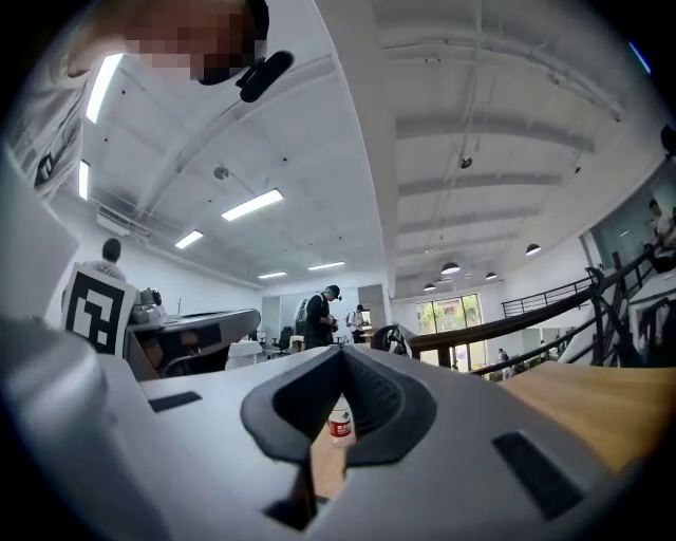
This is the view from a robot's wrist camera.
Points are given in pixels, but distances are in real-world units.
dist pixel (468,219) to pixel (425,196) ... 1.88 metres
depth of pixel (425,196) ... 3.17 metres
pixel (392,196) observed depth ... 1.31 metres
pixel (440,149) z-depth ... 2.12 metres
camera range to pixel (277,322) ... 5.75 metres
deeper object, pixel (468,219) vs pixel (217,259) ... pixel (217,259)
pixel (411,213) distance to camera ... 3.78 metres
